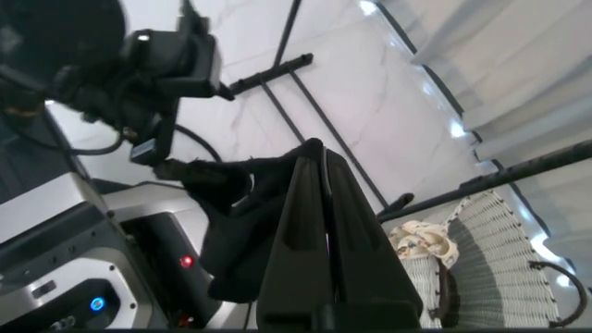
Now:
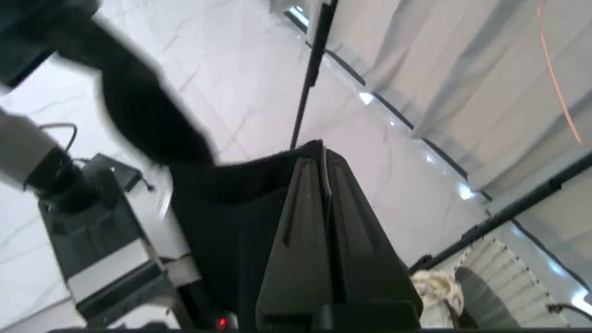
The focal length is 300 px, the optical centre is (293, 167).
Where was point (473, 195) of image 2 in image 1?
[464, 134]
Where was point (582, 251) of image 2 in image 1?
[555, 200]
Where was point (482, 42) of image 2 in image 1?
out of view
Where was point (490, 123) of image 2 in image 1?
[504, 56]
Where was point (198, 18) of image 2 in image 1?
out of view
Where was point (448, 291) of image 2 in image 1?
[444, 251]
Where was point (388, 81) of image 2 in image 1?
out of view
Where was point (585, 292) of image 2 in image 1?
[545, 236]
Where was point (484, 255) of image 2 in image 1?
[475, 204]
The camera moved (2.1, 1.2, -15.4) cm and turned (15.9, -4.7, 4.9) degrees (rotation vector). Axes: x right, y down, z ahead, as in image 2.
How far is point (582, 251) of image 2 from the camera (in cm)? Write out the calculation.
In image 1: (555, 200)
Lens distortion: small
Without the rotation = (555, 200) rotated by (-15.9, 4.7, -4.9) degrees = (628, 268)
Shift in x = 628 - 582 = 46 px
Pixels from centre = 628 - 293 = 335 px
Depth = (focal length · move right - pixels from centre · move ahead) / shift = (300 · 2.1 - 335 · (-15.4)) / 46 = (630 - (-5159)) / 46 = 5789 / 46 = 125.8 cm
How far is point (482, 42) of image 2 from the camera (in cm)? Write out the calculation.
In image 1: out of view, so can't triangulate
Depth ≈ 124.4 cm
